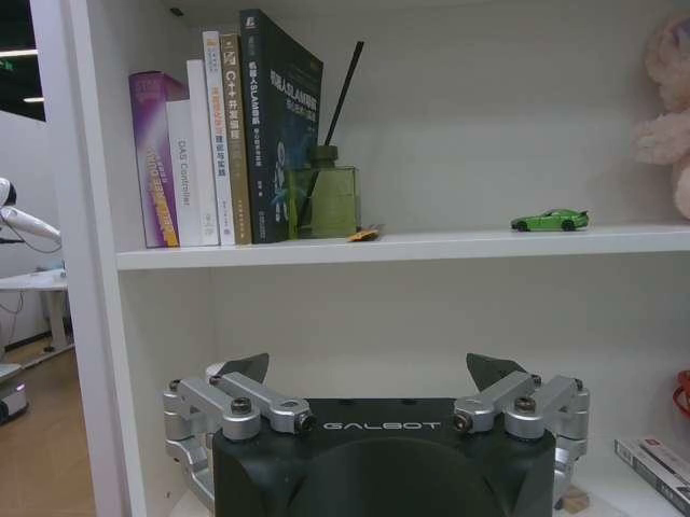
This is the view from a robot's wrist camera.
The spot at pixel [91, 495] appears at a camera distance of 169.7 cm.
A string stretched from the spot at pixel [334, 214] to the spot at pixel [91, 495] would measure 183.7 cm.
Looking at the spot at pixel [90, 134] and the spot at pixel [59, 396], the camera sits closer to the spot at pixel [90, 134].
